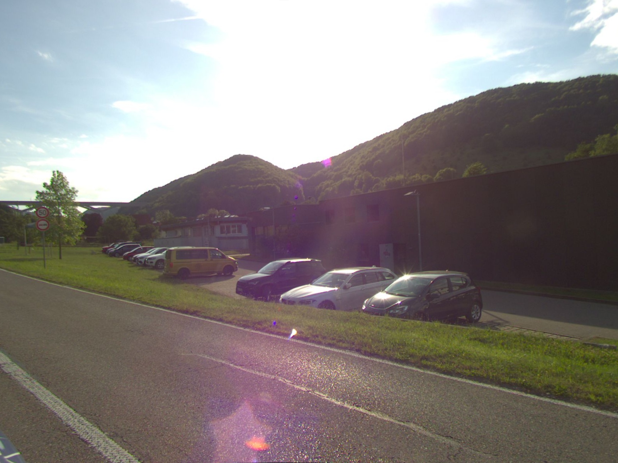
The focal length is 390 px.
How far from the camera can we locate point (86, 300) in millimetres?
9048

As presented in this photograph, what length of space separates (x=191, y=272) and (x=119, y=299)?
49.0 feet

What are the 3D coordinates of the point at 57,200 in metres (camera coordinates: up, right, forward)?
(2.72, -22.96, 33.83)

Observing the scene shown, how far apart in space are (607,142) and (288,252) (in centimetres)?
4414

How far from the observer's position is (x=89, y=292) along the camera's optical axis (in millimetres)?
10586

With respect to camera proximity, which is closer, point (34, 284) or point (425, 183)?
point (34, 284)

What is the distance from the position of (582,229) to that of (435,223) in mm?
7590

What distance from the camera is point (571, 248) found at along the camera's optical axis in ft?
59.4

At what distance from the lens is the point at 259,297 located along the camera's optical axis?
52.3 feet

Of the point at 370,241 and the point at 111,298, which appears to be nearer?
the point at 111,298

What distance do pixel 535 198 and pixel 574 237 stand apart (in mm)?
2376

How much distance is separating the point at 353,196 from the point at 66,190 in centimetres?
2626

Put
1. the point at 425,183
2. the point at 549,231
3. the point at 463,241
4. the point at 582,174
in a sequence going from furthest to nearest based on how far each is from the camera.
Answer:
the point at 425,183
the point at 463,241
the point at 549,231
the point at 582,174

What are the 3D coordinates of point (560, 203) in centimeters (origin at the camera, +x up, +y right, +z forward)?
(127, 1148, 1839)

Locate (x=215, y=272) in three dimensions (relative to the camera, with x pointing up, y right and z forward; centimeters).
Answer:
(-262, -615, 2494)

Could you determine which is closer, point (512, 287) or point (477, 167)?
point (512, 287)

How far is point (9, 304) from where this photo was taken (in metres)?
8.45

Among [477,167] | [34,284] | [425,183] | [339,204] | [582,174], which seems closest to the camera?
[34,284]

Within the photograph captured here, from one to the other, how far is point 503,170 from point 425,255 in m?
6.75

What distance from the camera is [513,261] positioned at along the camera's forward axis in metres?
20.2

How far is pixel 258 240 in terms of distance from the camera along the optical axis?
3888 cm

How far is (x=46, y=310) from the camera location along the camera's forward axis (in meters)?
7.65

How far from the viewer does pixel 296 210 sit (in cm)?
3679
